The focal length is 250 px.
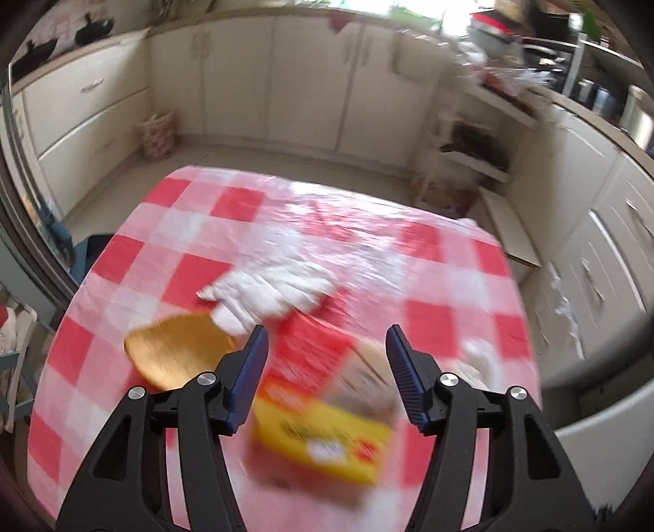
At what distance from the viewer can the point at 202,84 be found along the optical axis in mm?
899

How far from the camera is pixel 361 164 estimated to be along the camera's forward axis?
3.837 feet

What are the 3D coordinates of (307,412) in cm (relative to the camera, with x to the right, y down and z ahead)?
(-1.1, 9.3, 14.2)

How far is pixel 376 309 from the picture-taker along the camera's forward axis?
22.0 centimetres

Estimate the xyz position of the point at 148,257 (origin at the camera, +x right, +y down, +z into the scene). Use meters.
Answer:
(-0.181, -0.009, 0.212)

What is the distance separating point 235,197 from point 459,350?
0.29m

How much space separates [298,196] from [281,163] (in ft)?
3.11

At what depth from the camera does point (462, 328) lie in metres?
0.22

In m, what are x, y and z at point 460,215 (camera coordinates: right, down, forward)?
(0.586, -0.221, 0.968)

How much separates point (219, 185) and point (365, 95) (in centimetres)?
92.1

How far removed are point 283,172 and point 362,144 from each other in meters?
0.39

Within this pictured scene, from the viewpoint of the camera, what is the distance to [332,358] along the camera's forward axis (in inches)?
6.77

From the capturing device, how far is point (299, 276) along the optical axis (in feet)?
0.72

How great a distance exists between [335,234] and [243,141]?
3.833ft

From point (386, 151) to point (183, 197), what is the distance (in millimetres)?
1035

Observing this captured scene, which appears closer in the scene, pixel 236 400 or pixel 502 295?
pixel 236 400

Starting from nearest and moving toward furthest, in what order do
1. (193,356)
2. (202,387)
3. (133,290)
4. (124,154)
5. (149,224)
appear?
(202,387)
(193,356)
(133,290)
(149,224)
(124,154)

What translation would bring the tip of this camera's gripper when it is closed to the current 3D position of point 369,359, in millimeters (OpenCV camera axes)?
(33, 35, 47)

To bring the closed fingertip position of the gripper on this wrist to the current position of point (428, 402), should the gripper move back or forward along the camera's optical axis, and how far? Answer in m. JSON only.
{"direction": "back", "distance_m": 0.062}

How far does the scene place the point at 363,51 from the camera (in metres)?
0.74

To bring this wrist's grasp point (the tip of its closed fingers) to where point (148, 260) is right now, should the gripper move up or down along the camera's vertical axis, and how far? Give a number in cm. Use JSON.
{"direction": "up", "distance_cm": 4.0}

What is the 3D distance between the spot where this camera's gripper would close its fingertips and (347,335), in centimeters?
6.1

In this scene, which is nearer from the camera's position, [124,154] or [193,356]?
[193,356]

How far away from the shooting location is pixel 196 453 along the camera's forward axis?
0.04m

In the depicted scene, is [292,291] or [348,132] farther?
[348,132]

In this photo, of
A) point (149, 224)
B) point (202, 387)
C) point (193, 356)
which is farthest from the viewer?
point (149, 224)

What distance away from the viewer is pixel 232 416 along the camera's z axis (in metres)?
0.06
